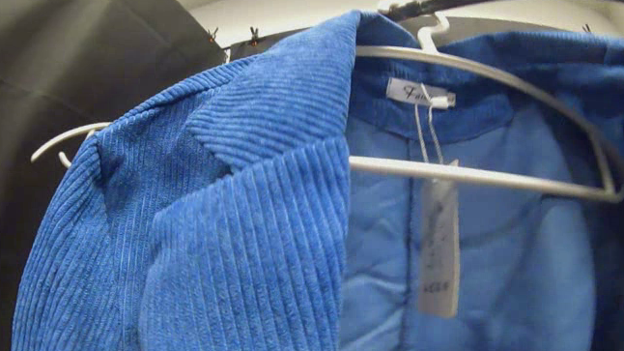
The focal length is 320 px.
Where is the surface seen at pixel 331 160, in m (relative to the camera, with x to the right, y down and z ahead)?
(0.007, -0.006, 0.109)

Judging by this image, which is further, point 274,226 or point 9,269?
point 9,269

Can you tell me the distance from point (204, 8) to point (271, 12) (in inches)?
28.83

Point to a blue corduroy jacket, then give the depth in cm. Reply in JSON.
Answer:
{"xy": [234, 268], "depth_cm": 9.3}

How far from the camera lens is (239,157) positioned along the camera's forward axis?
4.45 inches

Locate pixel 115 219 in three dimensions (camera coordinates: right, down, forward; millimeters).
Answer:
(-96, 22, 128)

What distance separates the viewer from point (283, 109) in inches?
4.68

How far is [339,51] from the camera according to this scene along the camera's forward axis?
141 millimetres

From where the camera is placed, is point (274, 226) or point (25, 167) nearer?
point (274, 226)

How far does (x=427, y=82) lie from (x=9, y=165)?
636mm

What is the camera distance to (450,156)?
189 millimetres

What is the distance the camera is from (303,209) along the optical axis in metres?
0.102

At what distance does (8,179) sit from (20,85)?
0.212 m

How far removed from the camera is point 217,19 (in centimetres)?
198.0

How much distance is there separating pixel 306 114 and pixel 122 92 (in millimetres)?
727

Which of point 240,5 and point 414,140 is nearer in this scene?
point 414,140

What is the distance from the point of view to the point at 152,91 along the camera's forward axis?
742 mm

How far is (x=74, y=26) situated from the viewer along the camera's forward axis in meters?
0.476
